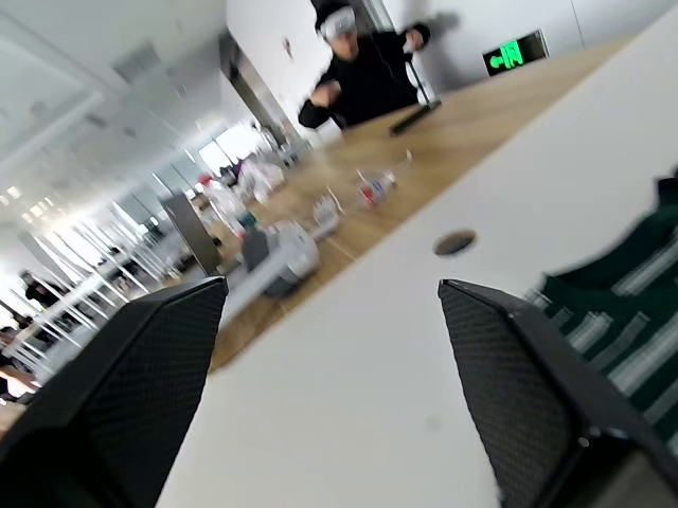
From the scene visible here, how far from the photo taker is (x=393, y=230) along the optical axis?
48.3 centimetres

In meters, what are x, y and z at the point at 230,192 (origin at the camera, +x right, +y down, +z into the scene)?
(-0.241, -0.172, 0.693)

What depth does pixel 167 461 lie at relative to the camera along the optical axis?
0.067m

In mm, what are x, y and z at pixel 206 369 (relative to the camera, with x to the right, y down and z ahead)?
(-36, 26, 85)

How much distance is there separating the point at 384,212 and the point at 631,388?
427mm

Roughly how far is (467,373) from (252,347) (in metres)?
0.398

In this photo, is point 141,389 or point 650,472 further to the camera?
point 141,389

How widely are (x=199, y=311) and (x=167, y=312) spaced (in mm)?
13

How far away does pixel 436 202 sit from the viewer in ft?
1.540

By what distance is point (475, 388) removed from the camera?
0.079 meters

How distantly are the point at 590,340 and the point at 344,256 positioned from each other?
1.140ft

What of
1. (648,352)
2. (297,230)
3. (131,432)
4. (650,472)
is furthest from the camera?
(297,230)

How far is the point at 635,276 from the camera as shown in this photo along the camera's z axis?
0.217 m

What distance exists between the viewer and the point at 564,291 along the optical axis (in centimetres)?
23.8

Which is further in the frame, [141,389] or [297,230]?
[297,230]

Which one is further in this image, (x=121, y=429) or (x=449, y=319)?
(x=449, y=319)

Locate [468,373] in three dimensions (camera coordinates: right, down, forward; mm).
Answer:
(32, 26, 82)

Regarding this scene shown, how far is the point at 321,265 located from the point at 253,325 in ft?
0.471

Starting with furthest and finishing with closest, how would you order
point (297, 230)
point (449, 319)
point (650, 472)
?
point (297, 230), point (449, 319), point (650, 472)

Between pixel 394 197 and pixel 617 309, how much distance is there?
412 mm

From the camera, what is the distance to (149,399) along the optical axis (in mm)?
62

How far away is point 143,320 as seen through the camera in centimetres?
6.4

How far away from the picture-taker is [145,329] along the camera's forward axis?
2.45 inches
